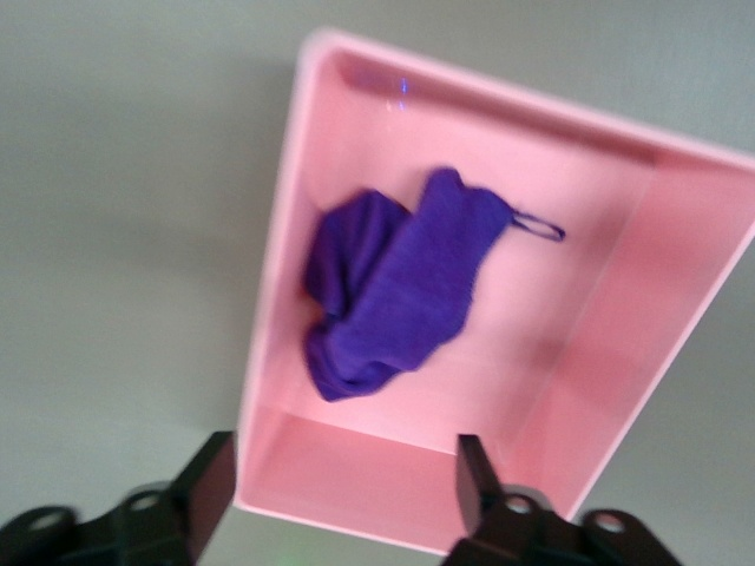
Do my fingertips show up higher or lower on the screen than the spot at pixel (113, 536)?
higher
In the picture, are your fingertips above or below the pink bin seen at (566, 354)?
below
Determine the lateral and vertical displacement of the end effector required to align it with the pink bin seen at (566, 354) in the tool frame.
right: 16.8 cm, then down: 2.3 cm
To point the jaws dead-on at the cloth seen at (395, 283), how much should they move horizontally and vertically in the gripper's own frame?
right: 2.3 cm, then up: 4.3 cm
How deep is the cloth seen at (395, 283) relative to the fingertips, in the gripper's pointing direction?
15.4 cm
